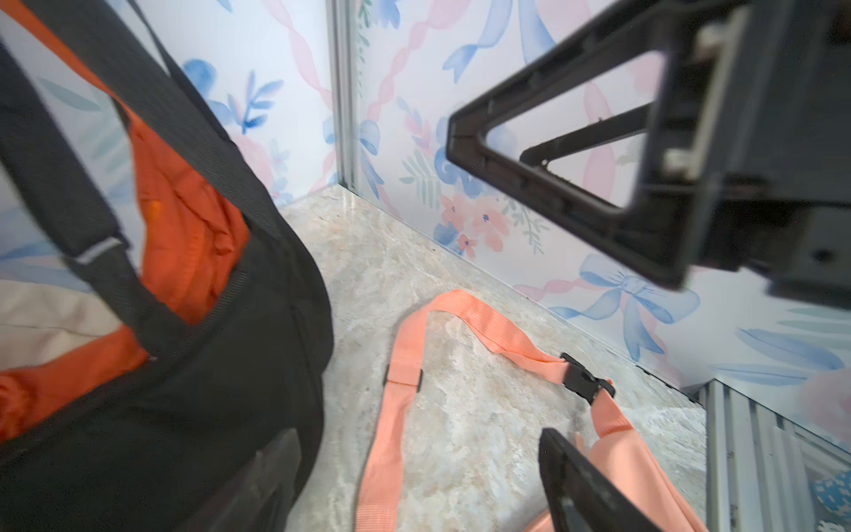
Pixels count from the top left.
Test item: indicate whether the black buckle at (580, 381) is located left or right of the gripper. right
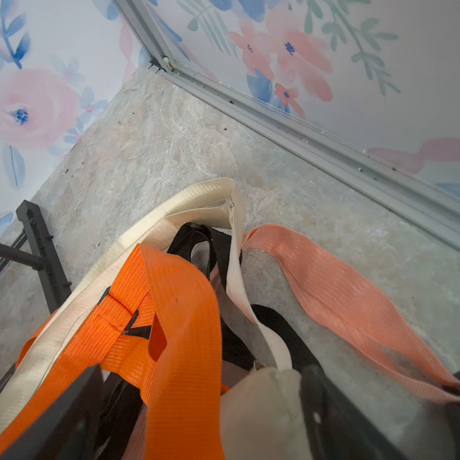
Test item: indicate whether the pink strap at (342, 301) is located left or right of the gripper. right
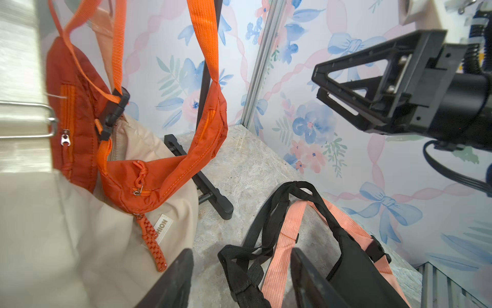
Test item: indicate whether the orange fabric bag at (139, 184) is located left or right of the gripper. left
